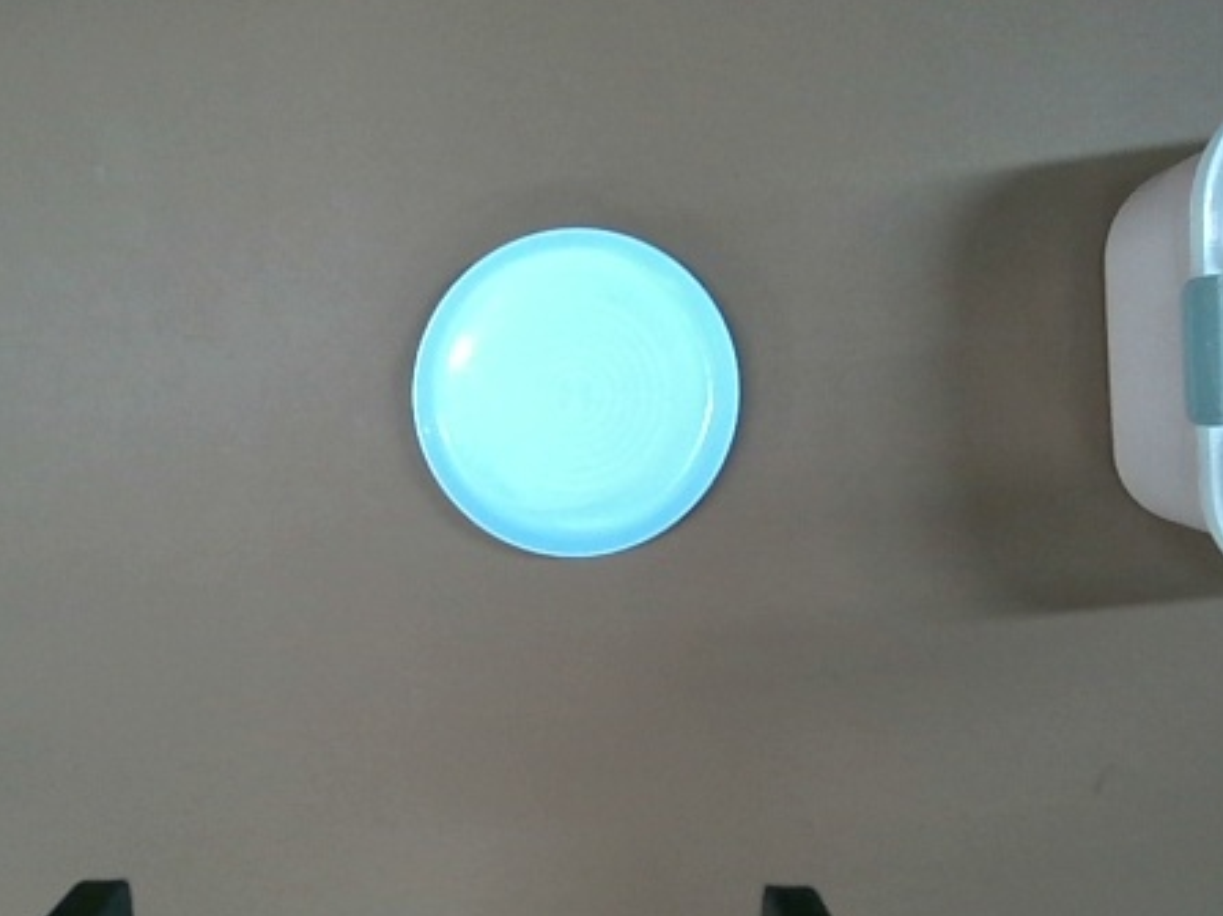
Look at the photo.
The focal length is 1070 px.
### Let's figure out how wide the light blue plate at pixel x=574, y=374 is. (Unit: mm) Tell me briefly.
Edge to edge, the light blue plate at pixel x=574, y=374 spans 186 mm.

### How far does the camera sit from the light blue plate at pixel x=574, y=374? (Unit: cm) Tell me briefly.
The distance between the lens and the light blue plate at pixel x=574, y=374 is 61.7 cm.

